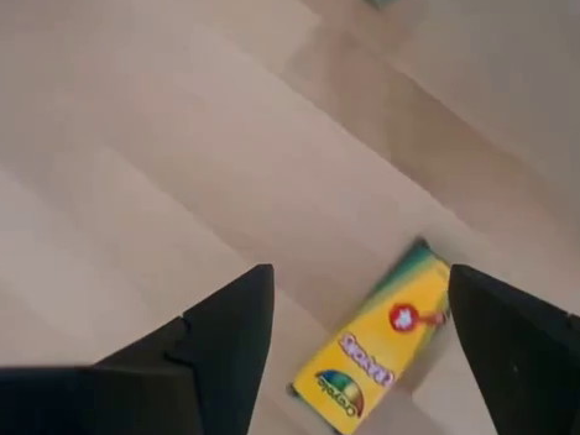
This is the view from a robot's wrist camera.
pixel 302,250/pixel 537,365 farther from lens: Pixel 302,250
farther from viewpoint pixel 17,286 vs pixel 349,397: Pixel 17,286
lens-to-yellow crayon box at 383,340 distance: 195 millimetres
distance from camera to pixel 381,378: 193 millimetres
